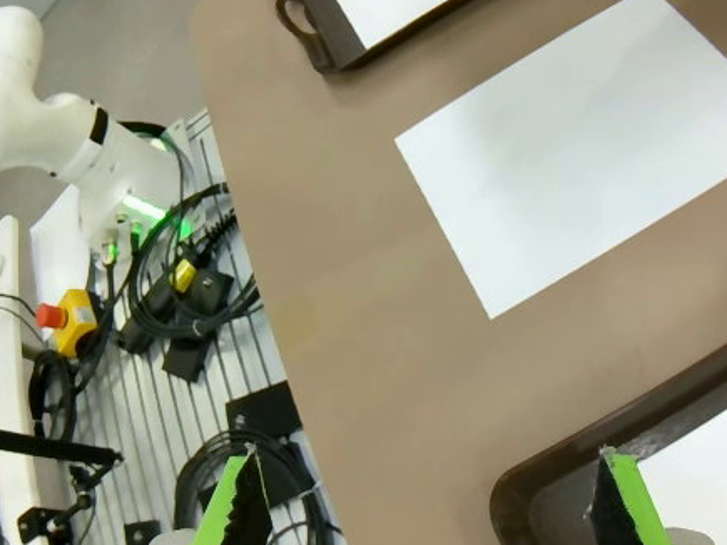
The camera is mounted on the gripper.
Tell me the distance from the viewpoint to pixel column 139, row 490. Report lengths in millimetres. 760 millimetres
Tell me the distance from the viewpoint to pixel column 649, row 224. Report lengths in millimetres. 423 millimetres
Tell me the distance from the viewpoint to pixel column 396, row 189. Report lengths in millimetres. 545 millimetres
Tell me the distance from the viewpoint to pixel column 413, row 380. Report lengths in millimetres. 471 millimetres
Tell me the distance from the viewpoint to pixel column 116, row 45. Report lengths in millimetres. 2787 millimetres
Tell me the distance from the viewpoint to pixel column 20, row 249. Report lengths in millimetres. 1056 millimetres
